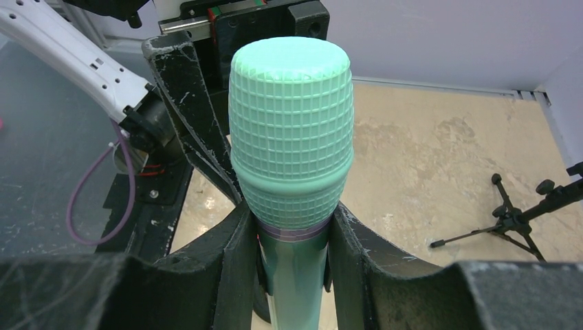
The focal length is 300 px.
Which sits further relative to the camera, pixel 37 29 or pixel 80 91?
pixel 80 91

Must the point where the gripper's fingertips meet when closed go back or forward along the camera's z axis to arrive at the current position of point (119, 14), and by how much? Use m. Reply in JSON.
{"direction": "forward", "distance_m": 0.072}

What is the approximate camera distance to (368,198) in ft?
1.72

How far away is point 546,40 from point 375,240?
0.75 meters

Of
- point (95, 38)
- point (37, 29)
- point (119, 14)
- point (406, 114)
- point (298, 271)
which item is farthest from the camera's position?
point (95, 38)

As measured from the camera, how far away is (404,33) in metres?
0.61

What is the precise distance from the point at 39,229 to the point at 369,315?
60.2cm

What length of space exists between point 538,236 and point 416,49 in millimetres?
428

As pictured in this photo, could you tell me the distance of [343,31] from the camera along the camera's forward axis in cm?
62.3

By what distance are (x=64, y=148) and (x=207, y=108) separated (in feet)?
1.81

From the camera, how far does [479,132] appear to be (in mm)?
602

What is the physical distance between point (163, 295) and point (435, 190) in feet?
1.85

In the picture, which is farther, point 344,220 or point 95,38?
point 95,38

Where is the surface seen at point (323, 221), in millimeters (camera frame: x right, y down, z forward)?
(10, 20, 116)

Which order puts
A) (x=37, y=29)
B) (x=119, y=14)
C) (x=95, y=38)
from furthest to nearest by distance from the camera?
(x=95, y=38)
(x=37, y=29)
(x=119, y=14)

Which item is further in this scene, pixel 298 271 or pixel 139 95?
pixel 139 95

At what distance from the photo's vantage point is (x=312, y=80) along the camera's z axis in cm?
8.0

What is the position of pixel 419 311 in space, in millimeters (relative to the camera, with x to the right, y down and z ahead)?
(19, 22, 46)

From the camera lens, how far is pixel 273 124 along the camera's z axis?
8.5cm

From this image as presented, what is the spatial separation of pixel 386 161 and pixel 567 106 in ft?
1.36

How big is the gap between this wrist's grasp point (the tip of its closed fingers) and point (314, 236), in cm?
3.0

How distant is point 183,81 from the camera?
145mm

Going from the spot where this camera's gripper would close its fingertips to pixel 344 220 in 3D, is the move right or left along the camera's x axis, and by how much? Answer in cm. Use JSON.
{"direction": "right", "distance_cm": 1.9}

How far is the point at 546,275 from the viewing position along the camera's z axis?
3.3 centimetres

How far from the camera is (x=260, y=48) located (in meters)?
0.09

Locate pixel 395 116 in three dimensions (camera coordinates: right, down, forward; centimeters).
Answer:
(20.4, -10.9, 61.7)

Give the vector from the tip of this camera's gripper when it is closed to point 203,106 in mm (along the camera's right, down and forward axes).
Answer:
(-47, -59, 9)
